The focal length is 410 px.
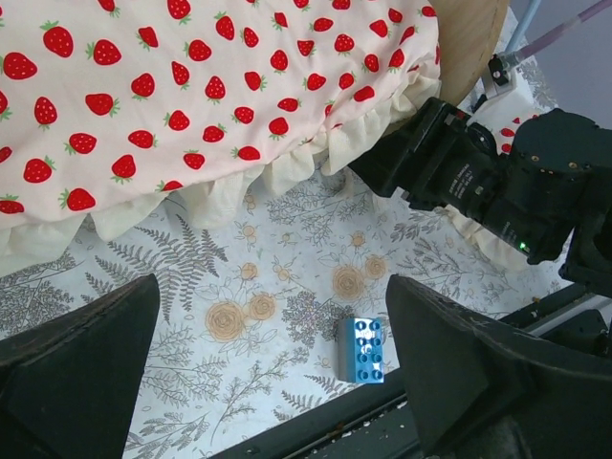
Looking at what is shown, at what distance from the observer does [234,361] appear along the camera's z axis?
402 mm

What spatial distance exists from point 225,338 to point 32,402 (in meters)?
0.35

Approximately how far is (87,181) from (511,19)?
745 mm

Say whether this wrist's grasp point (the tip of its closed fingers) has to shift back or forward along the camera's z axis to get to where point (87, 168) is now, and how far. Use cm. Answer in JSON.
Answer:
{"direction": "forward", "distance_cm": 12.1}

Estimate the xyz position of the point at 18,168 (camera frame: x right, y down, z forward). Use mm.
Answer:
(-183, -39, 249)

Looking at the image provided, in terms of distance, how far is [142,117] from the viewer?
0.29 m

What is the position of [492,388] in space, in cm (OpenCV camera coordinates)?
(3.5, 3.0, 7.8)

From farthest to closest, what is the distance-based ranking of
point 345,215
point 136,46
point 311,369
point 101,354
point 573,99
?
point 573,99
point 345,215
point 311,369
point 136,46
point 101,354

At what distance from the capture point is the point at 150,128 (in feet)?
0.95

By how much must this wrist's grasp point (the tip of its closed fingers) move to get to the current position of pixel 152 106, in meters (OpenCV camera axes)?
(-0.099, -0.109, 0.142)

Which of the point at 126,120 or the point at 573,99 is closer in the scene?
the point at 126,120

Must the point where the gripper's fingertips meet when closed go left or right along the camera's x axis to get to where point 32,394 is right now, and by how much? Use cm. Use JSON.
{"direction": "left", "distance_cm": 3.7}

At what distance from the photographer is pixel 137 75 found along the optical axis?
0.919 ft

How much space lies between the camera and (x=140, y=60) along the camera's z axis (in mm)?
280

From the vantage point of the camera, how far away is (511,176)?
319mm

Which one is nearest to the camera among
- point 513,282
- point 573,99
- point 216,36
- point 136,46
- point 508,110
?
point 136,46

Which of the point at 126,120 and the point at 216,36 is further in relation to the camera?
the point at 216,36

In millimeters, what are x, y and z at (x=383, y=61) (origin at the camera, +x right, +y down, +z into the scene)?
(67, -146, 362)

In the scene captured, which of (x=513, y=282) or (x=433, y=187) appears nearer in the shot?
(x=433, y=187)

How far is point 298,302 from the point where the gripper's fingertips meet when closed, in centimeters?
30.1

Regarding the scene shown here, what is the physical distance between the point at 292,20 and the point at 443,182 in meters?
0.20

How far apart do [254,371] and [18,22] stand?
339 mm

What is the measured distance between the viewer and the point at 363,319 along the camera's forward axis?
0.42m

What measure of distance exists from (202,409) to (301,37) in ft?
1.14

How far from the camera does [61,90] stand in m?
0.26

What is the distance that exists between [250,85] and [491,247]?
0.38 metres

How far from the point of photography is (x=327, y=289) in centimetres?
46.1
